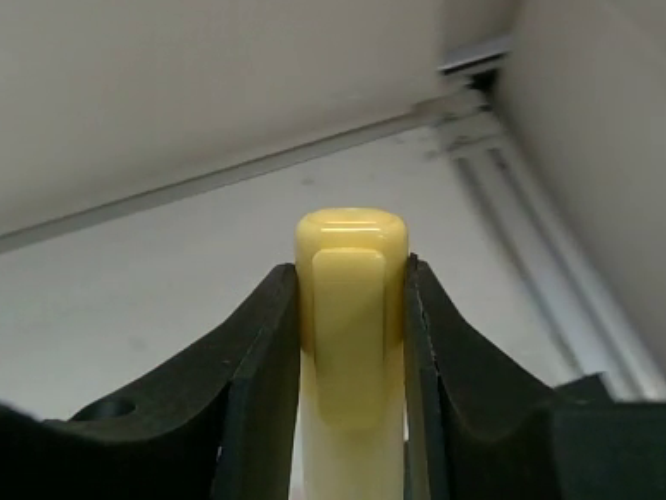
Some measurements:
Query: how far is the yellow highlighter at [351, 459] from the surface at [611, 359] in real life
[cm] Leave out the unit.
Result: 36.7
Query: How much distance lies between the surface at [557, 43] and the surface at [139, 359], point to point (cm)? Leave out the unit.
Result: 38.3
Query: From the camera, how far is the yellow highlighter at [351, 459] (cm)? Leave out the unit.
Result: 14.3
